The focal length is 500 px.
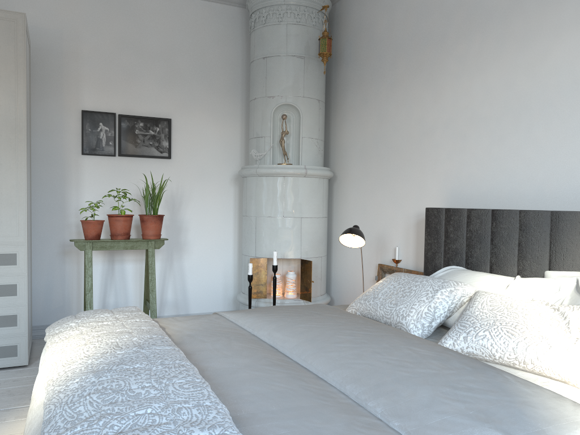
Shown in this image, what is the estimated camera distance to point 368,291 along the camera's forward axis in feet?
7.61

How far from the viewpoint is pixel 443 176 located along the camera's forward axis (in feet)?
10.1

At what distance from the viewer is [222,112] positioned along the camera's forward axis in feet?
14.3

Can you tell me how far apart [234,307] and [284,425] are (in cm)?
338

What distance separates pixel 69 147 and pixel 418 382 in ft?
11.1

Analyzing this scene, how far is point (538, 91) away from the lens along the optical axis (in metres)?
2.46

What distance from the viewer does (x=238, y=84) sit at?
4.40 meters

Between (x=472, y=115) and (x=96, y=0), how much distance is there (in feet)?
9.68

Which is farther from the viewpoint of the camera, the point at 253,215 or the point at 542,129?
the point at 253,215

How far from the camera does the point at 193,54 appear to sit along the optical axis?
4.22 meters

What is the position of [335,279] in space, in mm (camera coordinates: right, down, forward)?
(387, 448, 4264)

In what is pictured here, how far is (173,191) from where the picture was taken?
166 inches

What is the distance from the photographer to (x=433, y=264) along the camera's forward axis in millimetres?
2915

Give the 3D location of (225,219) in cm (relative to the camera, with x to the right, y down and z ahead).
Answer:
(-57, -6, 442)

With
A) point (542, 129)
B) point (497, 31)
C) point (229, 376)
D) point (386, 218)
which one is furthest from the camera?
point (386, 218)

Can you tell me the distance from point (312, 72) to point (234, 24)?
0.98 metres

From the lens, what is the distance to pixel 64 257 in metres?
3.88

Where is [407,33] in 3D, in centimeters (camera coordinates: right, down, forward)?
(79, -130, 338)

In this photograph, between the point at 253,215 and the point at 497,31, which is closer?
the point at 497,31

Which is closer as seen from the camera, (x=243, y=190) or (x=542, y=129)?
(x=542, y=129)

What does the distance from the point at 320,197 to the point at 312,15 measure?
1.41 metres

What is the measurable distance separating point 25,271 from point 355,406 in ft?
8.44

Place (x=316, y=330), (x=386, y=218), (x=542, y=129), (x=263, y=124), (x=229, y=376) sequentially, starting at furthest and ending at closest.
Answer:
(x=263, y=124) > (x=386, y=218) > (x=542, y=129) > (x=316, y=330) > (x=229, y=376)
